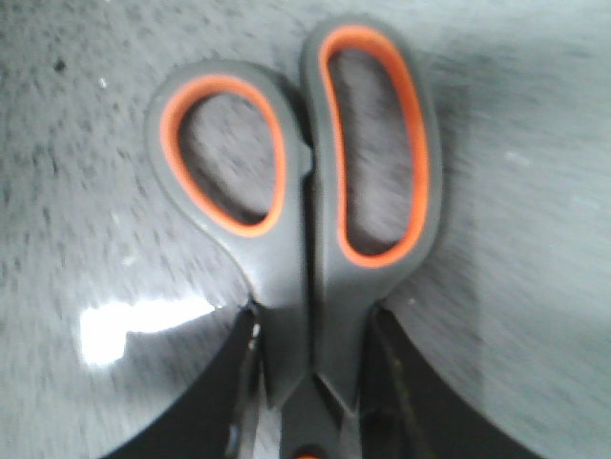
**Check the photo: how much farther is the point at x=189, y=225 than the point at x=361, y=311?**
2.3 cm

**Between the point at x=285, y=288 and the point at x=434, y=101, which is nearer the lens?**
The point at x=285, y=288

**So how far away from us is the point at x=24, y=214 in this picture?**
13.9 cm

**How far back from the lens is the point at x=347, y=80?**
13.8 cm

**How far into the scene is the point at x=528, y=313, counting from the camera?**
14.2 cm

